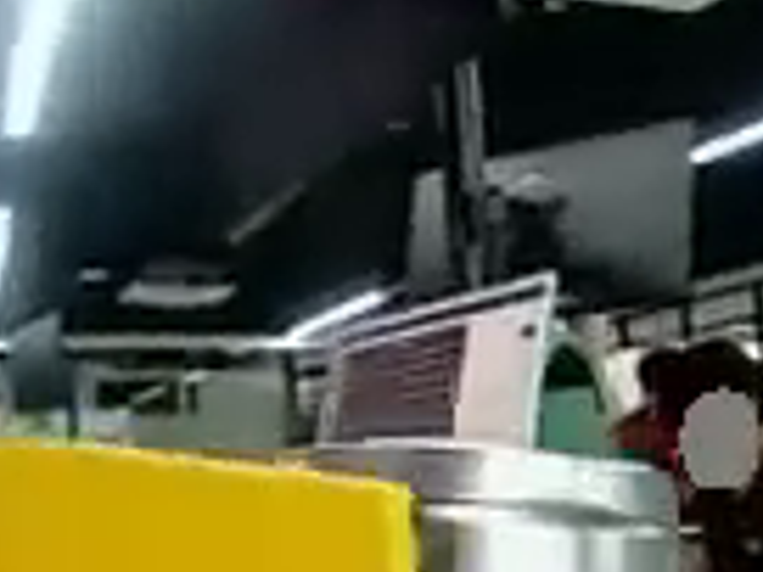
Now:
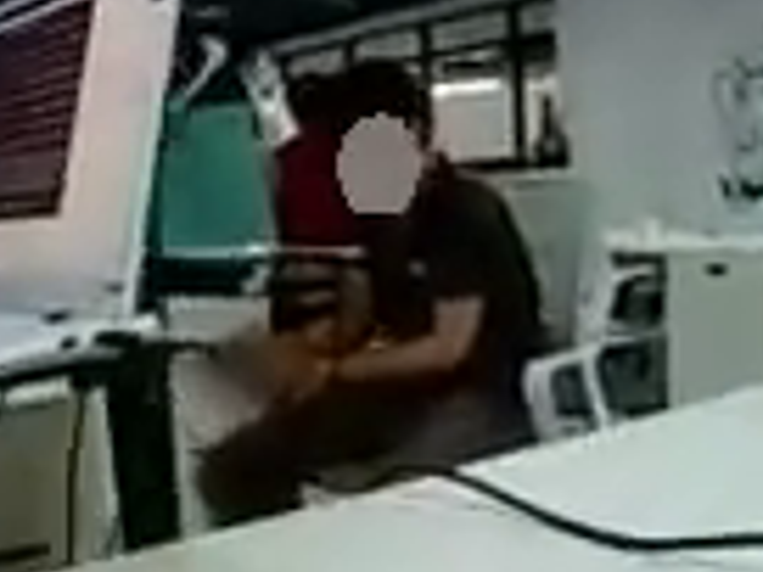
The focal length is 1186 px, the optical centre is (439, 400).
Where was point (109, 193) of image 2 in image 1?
hidden
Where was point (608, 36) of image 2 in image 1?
out of view
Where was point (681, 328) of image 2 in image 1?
out of view
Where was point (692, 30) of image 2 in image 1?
out of view
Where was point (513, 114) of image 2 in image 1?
out of view
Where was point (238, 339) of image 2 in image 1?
out of view
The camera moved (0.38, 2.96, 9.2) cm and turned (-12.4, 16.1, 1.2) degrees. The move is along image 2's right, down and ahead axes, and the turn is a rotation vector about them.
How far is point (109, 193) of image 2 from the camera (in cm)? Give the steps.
In image 1: hidden, so can't triangulate
Depth ≈ 72.3 cm
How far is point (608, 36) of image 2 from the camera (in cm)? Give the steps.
In image 1: out of view, so can't triangulate
Depth ≈ 579.0 cm
